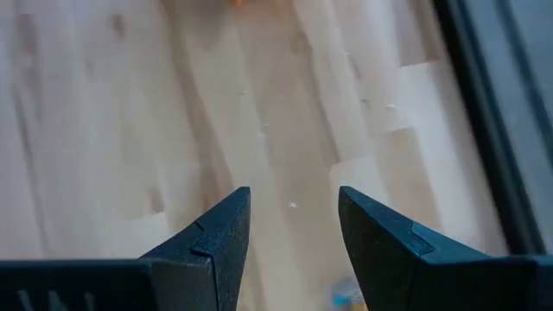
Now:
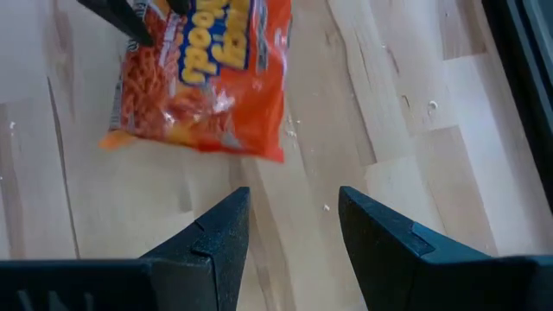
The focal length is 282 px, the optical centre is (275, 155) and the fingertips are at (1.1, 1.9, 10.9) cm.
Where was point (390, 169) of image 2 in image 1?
[353, 169]
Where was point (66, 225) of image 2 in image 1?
[32, 225]
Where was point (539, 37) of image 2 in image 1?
[484, 49]
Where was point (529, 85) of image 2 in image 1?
[474, 92]
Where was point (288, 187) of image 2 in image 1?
[257, 186]
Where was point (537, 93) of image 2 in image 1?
[480, 100]
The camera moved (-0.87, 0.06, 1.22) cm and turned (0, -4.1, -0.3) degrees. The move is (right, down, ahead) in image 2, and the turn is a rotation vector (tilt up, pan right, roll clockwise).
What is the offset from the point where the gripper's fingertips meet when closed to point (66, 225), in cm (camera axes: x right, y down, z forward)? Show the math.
In image 1: (32, 225)
Lens distortion: small
Corrected for the turn = (32, 225) rotated by (0, 4.1, 0.3) degrees = (65, 220)
Disparity in y = 220 - 225 = -5 px, too small to triangulate
Depth ≈ 20.1 cm
Right of the camera ≈ -15.2 cm
Down from the camera ≈ 5.1 cm
Offset = (right, down, depth) - fingertips = (-15.2, 5.1, 20.1) - (1.1, 1.9, 10.9) = (-16.3, 3.2, 9.2) cm
Between the fingers? no
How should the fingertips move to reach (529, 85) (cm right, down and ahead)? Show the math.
In image 1: (474, 92)
Lens distortion: small
Corrected for the turn = (474, 92) rotated by (0, 4.1, 0.3) degrees = (506, 90)
Disparity in x = 506 - 529 = -23 px
Pixels from centre = 506 - 275 = 231 px
Depth = (focal length · move right - pixels from centre · move ahead) / disparity = (282 · (-0.87) - 231 · 1.22) / (-23) = (-245.34 - 281.82) / (-23) = -527.16 / (-23) = 22.9 cm
Right of the camera ≈ 21.0 cm
Down from the camera ≈ -5.8 cm
Offset = (right, down, depth) - fingertips = (21.0, -5.8, 22.9) - (1.1, 1.9, 10.9) = (19.9, -7.7, 12.0) cm
Between the fingers? no
